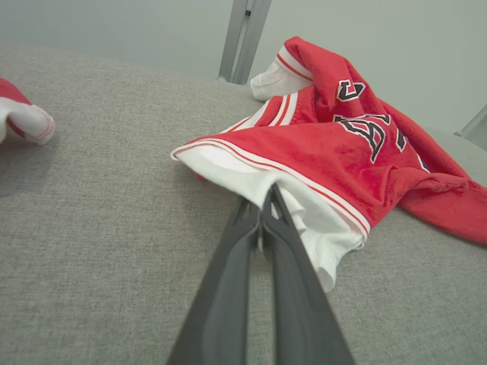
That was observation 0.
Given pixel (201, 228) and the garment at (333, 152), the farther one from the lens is the garment at (333, 152).
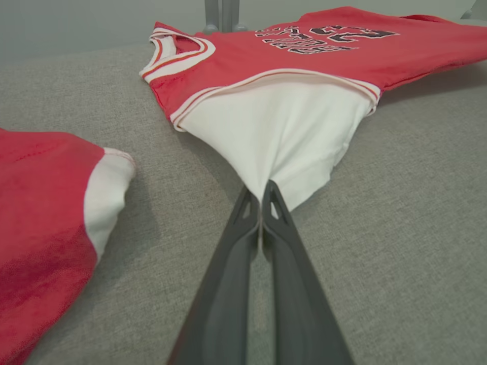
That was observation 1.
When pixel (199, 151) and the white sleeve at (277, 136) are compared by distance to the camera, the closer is the white sleeve at (277, 136).
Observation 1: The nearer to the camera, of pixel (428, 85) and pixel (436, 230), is pixel (436, 230).
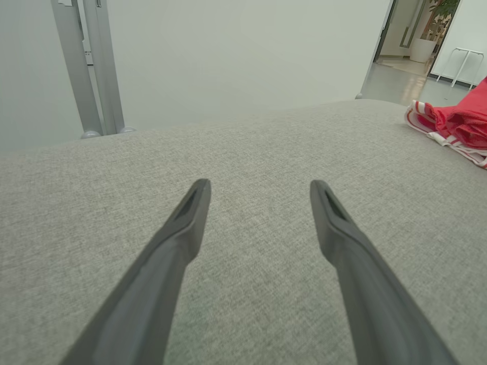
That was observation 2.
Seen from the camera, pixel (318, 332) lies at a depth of 10.5cm.
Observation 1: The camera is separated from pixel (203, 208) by 15.6cm.
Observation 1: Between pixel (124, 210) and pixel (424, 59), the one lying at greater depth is pixel (424, 59).
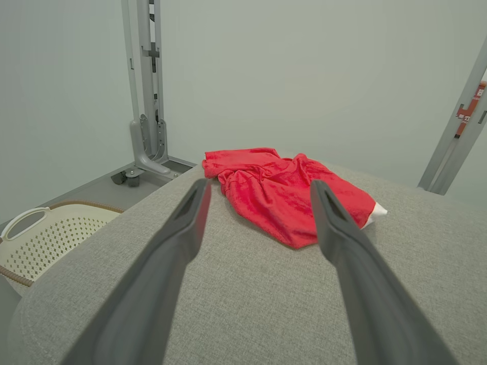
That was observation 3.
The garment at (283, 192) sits 33.3cm from the camera.
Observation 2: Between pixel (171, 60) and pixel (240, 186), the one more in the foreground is pixel (240, 186).
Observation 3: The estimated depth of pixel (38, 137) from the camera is 69.1cm.
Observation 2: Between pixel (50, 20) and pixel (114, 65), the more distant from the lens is pixel (114, 65).
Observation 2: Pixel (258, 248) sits 13.8cm from the camera.
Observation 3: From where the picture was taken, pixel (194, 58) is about 87.8cm away.
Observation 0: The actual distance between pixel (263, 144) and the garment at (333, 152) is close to 5.8cm.
